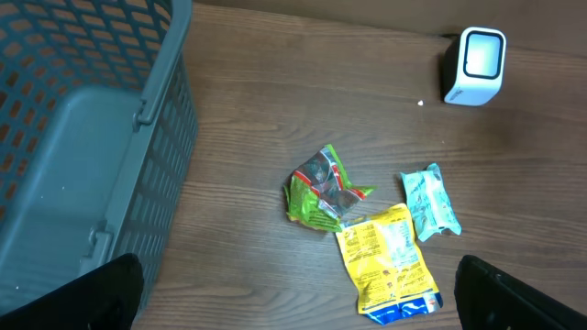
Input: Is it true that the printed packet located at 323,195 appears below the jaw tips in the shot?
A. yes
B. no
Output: B
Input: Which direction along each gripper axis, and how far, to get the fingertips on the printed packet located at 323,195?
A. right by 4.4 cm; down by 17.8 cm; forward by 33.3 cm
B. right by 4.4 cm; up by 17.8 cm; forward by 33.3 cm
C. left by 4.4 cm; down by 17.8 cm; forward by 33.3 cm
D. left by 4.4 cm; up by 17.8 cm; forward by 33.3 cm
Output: A
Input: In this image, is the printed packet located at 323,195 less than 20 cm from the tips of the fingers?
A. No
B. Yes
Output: A
